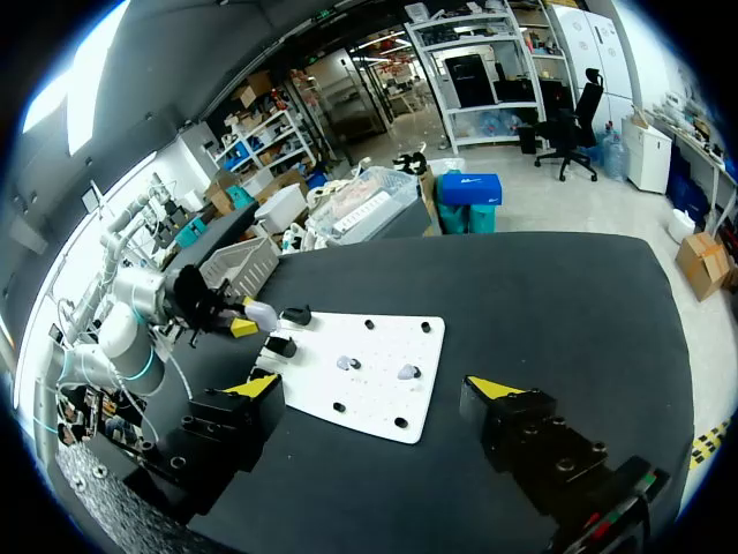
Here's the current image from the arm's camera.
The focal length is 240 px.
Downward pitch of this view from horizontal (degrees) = 39
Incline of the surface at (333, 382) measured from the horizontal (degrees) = 0
